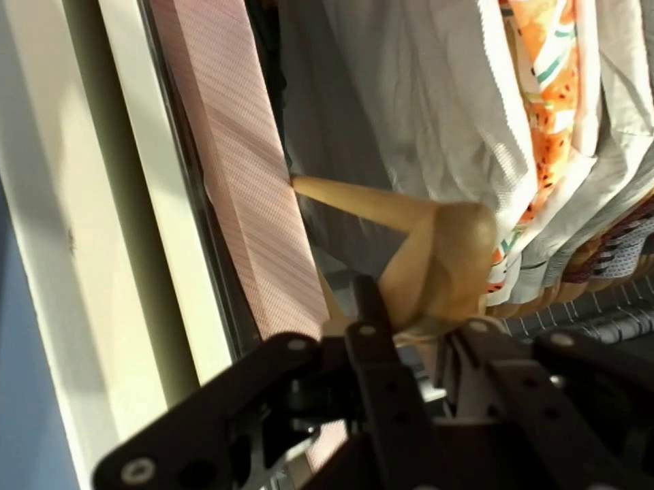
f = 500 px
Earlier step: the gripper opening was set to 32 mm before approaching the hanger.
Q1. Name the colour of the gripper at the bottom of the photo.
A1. Black

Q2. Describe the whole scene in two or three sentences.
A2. A black mechanical gripper reaches in beside a wooden hanger, with a strip of pink textured material next to it. On the right, several garments hang in a row, mostly pale ones along with a brightly patterned one. Cream-coloured panels run diagonally along the left side, partly lit by bright light.

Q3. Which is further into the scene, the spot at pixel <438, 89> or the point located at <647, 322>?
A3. The point located at <647, 322>.

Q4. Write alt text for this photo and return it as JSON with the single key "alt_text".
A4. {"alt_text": "A black gripper next to a wooden hanger, with hanging clothes on the right and cream panels on the left."}

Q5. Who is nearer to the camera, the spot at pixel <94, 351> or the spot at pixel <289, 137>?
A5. The spot at pixel <94, 351>.

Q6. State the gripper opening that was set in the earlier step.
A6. 32 mm

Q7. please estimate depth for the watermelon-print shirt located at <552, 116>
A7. Around 38.8 cm.

